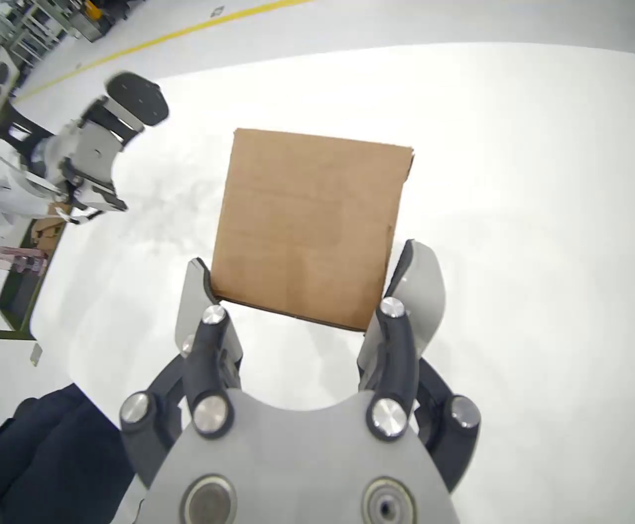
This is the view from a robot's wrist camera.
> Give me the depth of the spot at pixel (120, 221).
That's 40.2 centimetres.
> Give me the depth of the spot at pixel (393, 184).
That's 9.1 centimetres.
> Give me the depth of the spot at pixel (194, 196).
That's 35.4 centimetres.
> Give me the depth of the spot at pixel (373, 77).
That's 29.8 centimetres.
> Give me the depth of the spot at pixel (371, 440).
That's 5.2 centimetres.
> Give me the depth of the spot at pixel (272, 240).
That's 9.6 centimetres.
